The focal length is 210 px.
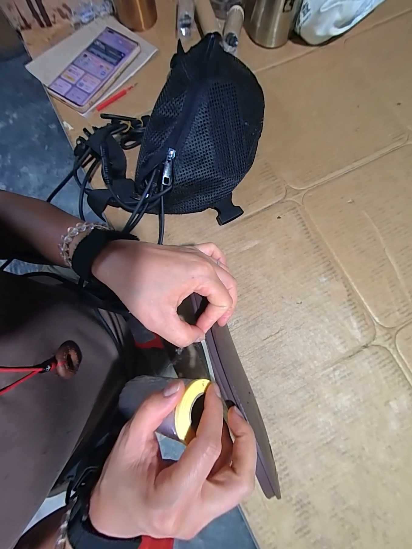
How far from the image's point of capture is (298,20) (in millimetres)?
367

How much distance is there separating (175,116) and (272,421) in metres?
0.411

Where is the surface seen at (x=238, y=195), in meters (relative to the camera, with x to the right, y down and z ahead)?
(0.052, -0.126, 0.335)

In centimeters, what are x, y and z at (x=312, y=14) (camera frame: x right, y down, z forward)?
(17.5, -42.8, 34.7)

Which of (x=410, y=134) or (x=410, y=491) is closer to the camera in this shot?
(x=410, y=491)

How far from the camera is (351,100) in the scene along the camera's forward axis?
369 mm

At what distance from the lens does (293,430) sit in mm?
272

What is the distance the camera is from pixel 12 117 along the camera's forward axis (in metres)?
1.277

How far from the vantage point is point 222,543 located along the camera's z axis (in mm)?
840

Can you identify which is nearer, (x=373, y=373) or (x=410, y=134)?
(x=373, y=373)

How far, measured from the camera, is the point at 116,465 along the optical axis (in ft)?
0.520

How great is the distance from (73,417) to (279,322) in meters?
0.272

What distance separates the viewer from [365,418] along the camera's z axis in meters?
0.271

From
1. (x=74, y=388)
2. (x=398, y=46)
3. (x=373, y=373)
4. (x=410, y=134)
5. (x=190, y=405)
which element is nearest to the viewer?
(x=190, y=405)

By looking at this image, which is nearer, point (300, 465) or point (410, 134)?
point (300, 465)

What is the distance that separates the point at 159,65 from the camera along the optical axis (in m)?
0.386

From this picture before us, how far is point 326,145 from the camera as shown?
35.3cm

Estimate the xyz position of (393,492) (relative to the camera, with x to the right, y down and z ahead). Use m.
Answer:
(0.227, 0.264, 0.257)

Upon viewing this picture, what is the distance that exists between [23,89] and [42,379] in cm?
193.3

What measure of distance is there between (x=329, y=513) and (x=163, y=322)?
320 mm

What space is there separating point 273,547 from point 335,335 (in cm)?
26.0

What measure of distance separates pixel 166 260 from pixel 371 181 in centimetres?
36.6

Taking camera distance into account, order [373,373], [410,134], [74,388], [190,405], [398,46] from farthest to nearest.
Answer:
[398,46] > [410,134] > [373,373] > [74,388] > [190,405]
